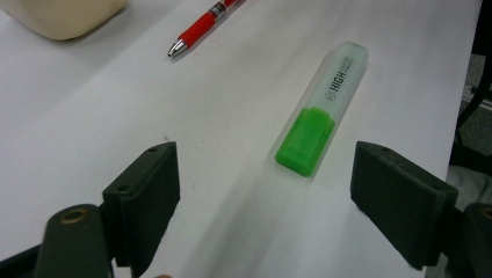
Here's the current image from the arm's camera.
Could you estimate how far the green highlighter is from the camera, in centimetres? Roughly is fine. Return JSON.
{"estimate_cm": 16}
Does the green highlighter stretch wider than 1.3 cm? Return JSON.
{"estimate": true}
